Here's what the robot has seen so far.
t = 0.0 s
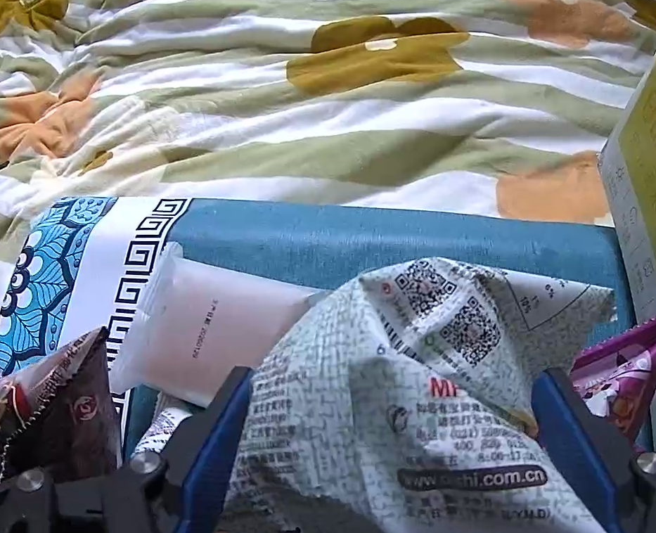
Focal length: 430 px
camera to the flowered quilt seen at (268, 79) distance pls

0.586 metres.

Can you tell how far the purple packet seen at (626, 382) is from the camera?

0.104 metres.

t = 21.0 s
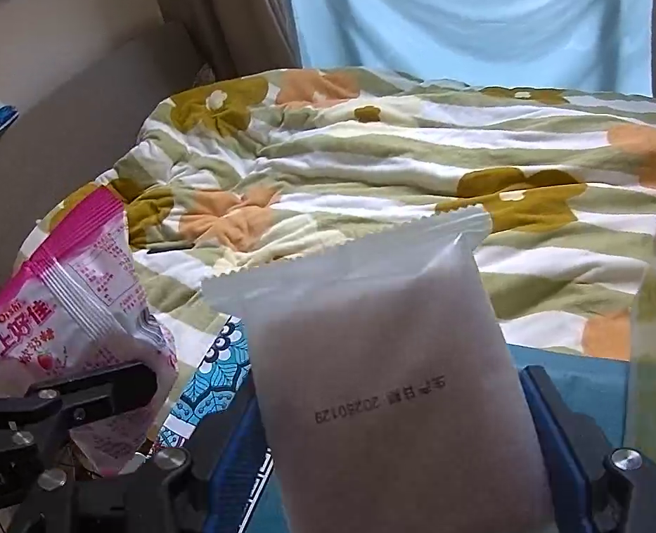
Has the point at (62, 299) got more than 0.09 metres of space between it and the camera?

Yes.

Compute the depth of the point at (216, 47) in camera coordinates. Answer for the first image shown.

0.651 metres.

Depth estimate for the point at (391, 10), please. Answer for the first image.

0.629 metres.

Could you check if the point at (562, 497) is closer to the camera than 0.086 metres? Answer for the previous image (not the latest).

Yes.

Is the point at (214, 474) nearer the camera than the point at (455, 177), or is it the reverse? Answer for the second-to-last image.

The point at (214, 474).

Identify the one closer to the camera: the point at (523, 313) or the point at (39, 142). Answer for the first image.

The point at (523, 313).

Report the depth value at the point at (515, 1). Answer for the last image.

1.054 metres.

